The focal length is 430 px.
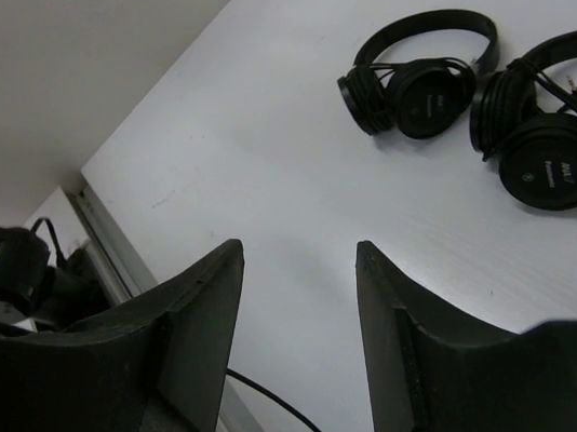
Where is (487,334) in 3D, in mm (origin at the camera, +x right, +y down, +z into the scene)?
(33, 20, 69)

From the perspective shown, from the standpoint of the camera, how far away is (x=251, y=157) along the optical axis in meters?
0.53

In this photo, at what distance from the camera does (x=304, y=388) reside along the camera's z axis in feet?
1.15

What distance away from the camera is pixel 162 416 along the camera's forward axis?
0.254 ft

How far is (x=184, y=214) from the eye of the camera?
543 mm

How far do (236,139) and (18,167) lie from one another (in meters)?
0.40

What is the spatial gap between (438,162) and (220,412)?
0.966ft

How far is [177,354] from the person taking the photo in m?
0.08

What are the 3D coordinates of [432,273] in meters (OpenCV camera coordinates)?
(0.115, 0.046, 0.333)

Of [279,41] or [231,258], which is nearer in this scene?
[231,258]

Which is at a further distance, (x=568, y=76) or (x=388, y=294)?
(x=568, y=76)

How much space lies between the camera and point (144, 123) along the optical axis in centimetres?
72.3

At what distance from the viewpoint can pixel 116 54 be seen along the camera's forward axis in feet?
2.36

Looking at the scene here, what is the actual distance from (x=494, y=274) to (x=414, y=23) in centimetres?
30.2

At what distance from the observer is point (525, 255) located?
0.990ft

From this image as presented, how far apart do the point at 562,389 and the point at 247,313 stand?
39.6 cm

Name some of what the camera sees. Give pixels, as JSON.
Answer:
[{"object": "cable", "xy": [286, 405]}]

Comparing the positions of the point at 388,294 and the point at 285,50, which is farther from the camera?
the point at 285,50
